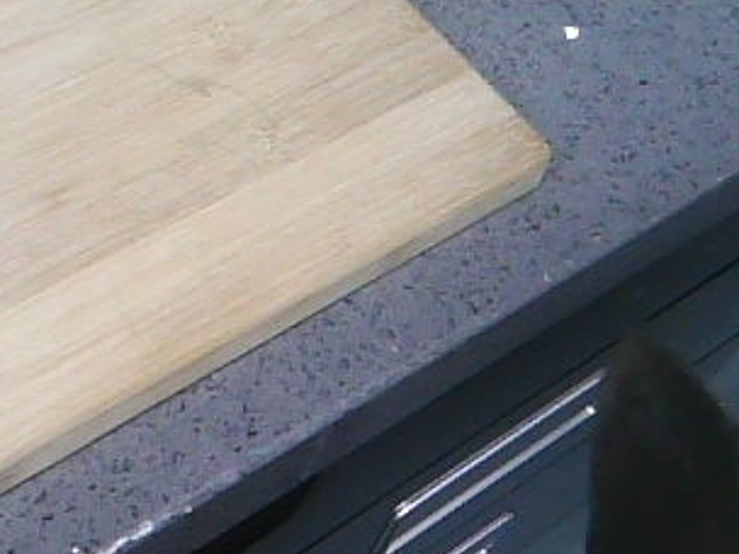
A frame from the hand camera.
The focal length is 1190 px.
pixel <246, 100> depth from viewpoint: 0.337 metres
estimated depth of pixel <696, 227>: 0.382 metres
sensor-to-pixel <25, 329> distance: 0.289 metres
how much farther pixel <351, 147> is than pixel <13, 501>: 0.054 metres
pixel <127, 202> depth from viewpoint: 0.313 metres
